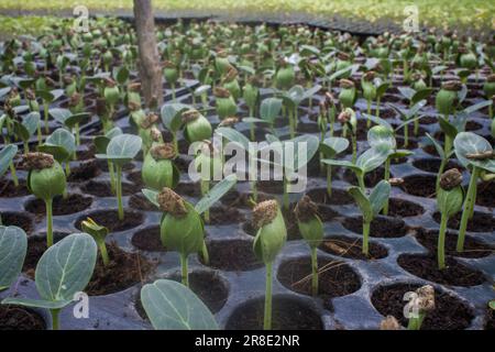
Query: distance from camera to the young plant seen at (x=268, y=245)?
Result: 37.0 cm
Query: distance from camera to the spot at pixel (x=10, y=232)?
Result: 37.2 cm
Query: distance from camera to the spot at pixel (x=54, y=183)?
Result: 43.5 cm
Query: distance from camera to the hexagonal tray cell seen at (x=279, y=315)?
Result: 41.7 cm
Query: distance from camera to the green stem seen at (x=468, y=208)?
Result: 45.4 cm
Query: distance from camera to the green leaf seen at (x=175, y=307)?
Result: 32.7 cm
